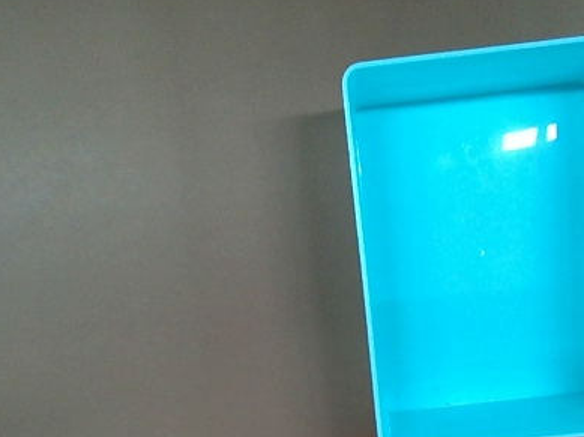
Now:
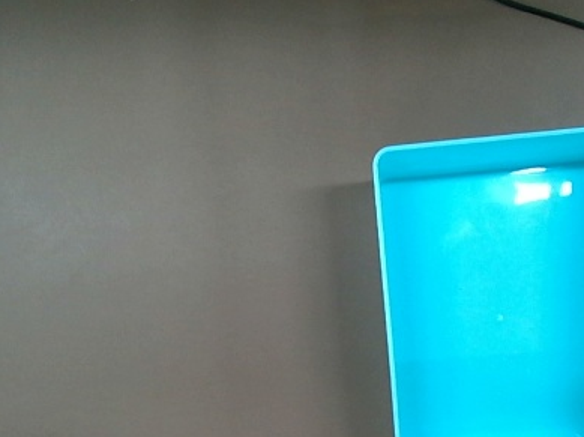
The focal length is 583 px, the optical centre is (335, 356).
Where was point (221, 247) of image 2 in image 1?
[188, 182]
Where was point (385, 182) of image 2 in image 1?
[358, 108]
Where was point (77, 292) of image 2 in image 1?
[38, 234]
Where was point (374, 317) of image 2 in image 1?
[351, 255]
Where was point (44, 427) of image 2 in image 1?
[11, 377]
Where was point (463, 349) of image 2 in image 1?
[444, 286]
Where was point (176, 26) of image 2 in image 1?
out of view
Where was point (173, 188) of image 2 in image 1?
[134, 120]
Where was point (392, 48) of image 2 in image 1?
out of view
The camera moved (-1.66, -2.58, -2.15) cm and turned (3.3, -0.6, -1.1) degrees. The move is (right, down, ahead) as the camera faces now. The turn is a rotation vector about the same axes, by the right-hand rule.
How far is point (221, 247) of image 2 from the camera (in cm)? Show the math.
Same point in image 1: (188, 182)
Lens distortion: small
Corrected for the turn = (188, 182) rotated by (-3.3, 0.6, 1.1) degrees = (200, 216)
Shift in y = 216 − 247 = -31 px
Pixels from centre = 216 − 356 = -140 px
Depth = (focal length × move down − pixels from centre × move ahead) ÷ shift = (583 × (-2.58) − (-140) × (-2.15)) ÷ (-31) = (-1504.14 − 301) ÷ (-31) = -1805.14 ÷ (-31) = 58.2 cm
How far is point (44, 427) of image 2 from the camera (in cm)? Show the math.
Same point in image 1: (11, 377)
Lens distortion: small
Corrected for the turn = (11, 377) rotated by (-3.3, 0.6, 1.1) degrees = (17, 404)
Shift in x = 17 − 44 = -27 px
Pixels from centre = 17 − 335 = -318 px
Depth = (focal length × move right − pixels from centre × move ahead) ÷ shift = (583 × (-1.66) − (-318) × (-2.15)) ÷ (-27) = (-967.78 − 683.7) ÷ (-27) = -1651.48 ÷ (-27) = 61.2 cm
